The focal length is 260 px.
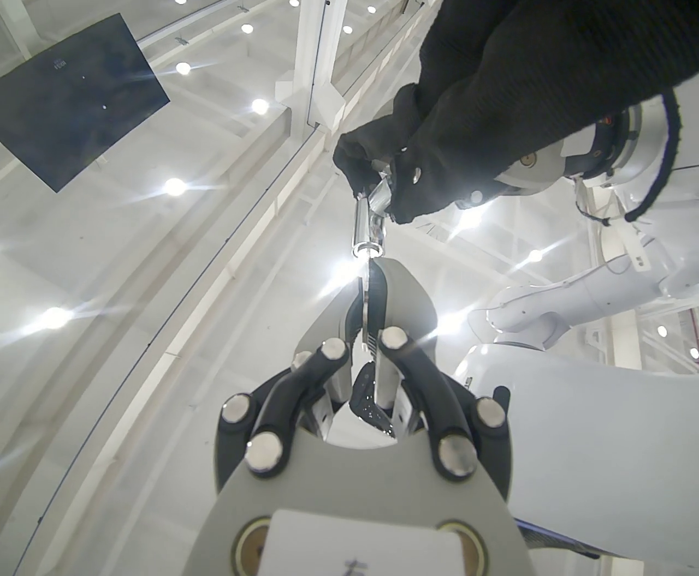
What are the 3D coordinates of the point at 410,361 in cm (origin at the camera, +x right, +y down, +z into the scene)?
(1.8, 2.6, 7.8)

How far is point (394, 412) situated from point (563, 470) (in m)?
0.358

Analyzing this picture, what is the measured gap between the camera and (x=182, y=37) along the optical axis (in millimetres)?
3318

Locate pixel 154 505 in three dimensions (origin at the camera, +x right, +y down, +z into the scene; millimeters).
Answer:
(-2371, 2784, 2805)

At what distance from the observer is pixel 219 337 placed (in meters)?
3.555

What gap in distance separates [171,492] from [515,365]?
4.299m

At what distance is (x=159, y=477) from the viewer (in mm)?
2916

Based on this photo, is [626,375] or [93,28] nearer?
[626,375]

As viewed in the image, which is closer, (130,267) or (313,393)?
(313,393)

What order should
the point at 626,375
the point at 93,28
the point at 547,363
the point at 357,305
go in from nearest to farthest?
the point at 357,305 < the point at 626,375 < the point at 547,363 < the point at 93,28

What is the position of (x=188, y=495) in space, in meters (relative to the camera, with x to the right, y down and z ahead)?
(-1.987, 2.699, 2.928)

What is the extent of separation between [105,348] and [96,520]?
6.766 feet

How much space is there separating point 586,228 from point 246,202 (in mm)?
5541

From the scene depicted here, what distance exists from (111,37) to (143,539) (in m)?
5.057

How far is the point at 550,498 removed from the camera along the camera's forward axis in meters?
0.279

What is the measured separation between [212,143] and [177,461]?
4279mm

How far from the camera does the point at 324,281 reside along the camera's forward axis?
387.8 cm

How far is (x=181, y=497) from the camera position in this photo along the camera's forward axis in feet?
9.526

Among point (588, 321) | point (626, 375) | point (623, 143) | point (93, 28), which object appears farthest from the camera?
point (93, 28)

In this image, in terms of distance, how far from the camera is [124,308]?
10.143ft

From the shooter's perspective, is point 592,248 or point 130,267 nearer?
point 130,267

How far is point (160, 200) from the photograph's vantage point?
11.043ft

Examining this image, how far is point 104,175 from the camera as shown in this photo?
3.158 metres
